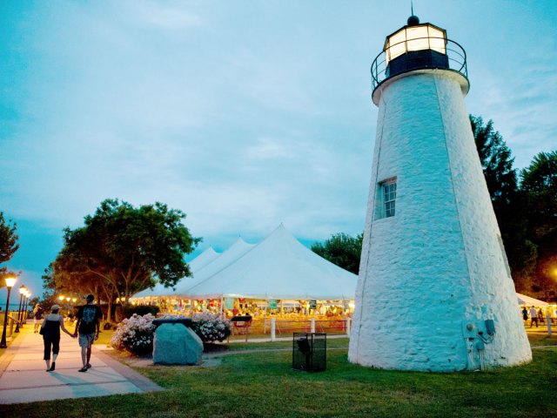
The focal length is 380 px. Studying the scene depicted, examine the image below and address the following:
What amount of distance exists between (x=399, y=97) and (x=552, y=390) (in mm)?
6896

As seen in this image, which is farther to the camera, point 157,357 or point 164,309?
point 164,309

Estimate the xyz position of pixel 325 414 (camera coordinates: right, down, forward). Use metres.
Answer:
(0.57, 2.48, 4.57)

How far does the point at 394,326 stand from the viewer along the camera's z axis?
8.05 m

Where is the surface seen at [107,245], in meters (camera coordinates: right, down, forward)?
(-8.43, 1.78, 18.75)

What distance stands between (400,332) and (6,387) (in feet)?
23.2

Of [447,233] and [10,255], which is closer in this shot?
[447,233]

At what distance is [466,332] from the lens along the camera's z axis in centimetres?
764

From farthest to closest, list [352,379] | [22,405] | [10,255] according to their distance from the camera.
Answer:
[10,255], [352,379], [22,405]

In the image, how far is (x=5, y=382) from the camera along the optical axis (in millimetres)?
6238

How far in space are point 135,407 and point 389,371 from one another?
201 inches

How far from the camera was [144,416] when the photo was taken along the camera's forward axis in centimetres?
432

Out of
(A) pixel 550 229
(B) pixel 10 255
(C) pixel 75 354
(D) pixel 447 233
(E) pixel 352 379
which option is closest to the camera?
(E) pixel 352 379

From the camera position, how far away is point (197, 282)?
70.3 feet

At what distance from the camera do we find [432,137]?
29.5 feet

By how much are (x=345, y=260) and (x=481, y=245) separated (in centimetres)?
2700

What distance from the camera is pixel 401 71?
9477mm

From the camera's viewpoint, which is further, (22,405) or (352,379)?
(352,379)

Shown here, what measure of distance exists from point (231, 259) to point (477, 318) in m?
16.4

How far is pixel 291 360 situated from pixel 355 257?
88.5ft

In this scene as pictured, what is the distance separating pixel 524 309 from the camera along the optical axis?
80.9 feet

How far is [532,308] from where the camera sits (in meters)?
23.6

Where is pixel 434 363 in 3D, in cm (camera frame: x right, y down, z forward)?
(310, 306, 755)
